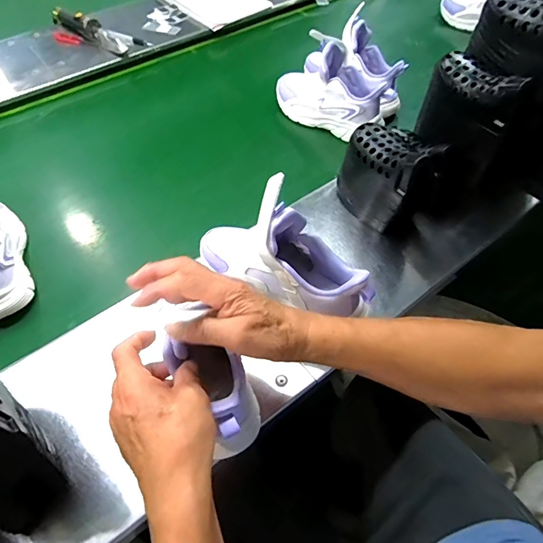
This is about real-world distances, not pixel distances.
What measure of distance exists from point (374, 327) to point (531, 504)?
0.89 meters

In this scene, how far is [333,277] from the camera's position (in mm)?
499

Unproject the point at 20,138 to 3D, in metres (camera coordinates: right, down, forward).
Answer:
(-0.492, -0.260, 0.784)

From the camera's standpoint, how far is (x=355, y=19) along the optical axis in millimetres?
743

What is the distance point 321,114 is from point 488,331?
0.55 metres

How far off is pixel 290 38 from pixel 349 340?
85.6cm

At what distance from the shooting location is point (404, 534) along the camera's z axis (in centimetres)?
54.0

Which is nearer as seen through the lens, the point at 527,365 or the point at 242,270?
the point at 527,365

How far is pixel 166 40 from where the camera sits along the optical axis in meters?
0.93

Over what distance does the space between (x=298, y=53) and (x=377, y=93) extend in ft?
0.94

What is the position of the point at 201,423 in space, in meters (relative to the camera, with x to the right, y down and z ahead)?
(-0.053, 0.116, 0.308)

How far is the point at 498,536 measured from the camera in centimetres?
47.8

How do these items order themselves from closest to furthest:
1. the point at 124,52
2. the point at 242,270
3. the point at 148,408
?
the point at 148,408 → the point at 242,270 → the point at 124,52

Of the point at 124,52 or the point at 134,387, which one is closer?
the point at 134,387

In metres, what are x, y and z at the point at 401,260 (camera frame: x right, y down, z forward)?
(0.179, -0.015, 0.553)

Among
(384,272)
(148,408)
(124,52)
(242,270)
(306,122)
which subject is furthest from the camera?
(124,52)

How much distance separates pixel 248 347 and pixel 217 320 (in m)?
0.03

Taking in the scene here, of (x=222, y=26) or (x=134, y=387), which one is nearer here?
(x=134, y=387)

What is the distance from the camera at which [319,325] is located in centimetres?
35.9

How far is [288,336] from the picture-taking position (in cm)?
34.6

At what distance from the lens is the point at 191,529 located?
0.26 m

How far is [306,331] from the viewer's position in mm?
355

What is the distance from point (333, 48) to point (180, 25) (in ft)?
1.52
